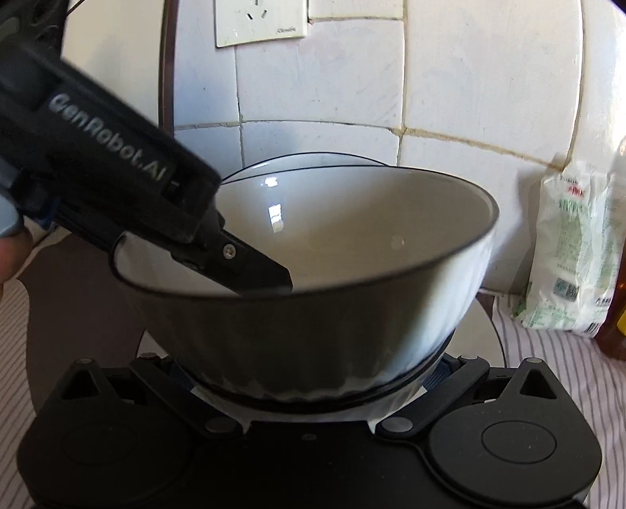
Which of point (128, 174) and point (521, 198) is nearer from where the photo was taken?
point (128, 174)

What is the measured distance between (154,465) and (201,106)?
31.3cm

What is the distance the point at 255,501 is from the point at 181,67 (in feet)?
1.124

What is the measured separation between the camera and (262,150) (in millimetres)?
276

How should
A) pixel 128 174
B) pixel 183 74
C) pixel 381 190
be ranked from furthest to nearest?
pixel 183 74 > pixel 381 190 > pixel 128 174

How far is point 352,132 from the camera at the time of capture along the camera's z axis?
0.238m

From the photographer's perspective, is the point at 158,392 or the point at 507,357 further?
the point at 507,357

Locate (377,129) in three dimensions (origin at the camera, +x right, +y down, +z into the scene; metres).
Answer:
(0.054, -0.105, 0.228)

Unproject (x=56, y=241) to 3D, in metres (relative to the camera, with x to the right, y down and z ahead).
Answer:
(-0.402, -0.028, 0.337)

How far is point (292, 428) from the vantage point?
2.17 inches

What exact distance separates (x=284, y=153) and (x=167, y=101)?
12.7cm

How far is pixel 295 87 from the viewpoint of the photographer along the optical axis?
230 mm

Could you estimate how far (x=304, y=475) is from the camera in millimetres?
42

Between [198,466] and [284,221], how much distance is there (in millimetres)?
118

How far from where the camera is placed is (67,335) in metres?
0.199

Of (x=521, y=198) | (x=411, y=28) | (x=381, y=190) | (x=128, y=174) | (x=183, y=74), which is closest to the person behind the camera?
(x=128, y=174)

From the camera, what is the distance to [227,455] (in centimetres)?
4.5

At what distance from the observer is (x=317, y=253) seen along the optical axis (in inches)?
5.80

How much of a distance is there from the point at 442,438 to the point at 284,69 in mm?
270

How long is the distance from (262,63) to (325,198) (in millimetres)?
175

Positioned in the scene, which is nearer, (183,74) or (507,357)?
(507,357)

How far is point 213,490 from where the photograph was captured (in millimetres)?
36

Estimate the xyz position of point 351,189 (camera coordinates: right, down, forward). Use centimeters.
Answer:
(1.8, -3.1, 13.8)
